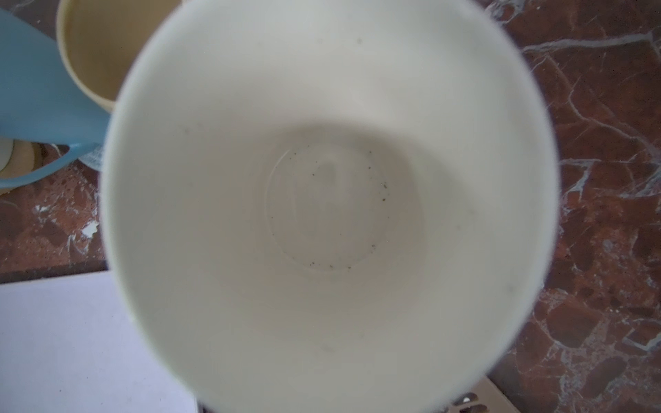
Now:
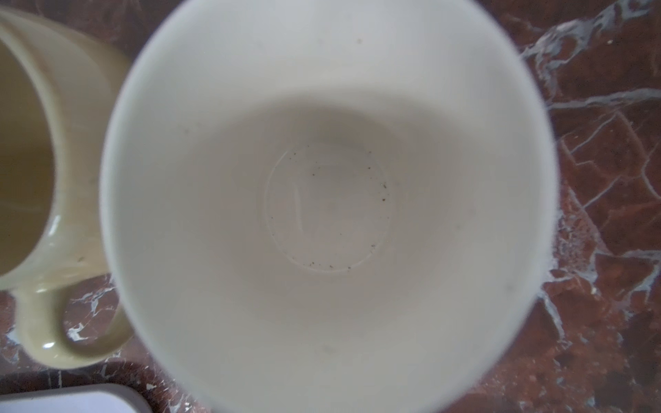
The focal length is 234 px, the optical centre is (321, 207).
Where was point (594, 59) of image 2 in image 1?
[527, 20]
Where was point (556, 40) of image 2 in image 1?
[499, 7]
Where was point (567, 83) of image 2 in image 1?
[509, 36]
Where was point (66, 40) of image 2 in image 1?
out of view
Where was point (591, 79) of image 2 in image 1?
[526, 33]
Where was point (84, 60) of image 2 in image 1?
out of view
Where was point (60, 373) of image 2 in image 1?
hidden
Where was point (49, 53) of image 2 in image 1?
out of view
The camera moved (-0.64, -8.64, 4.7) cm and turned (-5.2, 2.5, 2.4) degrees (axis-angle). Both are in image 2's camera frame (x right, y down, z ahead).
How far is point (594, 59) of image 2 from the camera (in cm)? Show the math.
Match in image 1: (527, 20)
Lens distortion: small, but non-square pixels can throw off triangulation
Depth by eye ≈ 13.8 cm
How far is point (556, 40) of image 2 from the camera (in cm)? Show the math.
Match in image 1: (499, 7)
Lens distortion: small, but non-square pixels can throw off triangulation
Depth by eye ≈ 13.9 cm
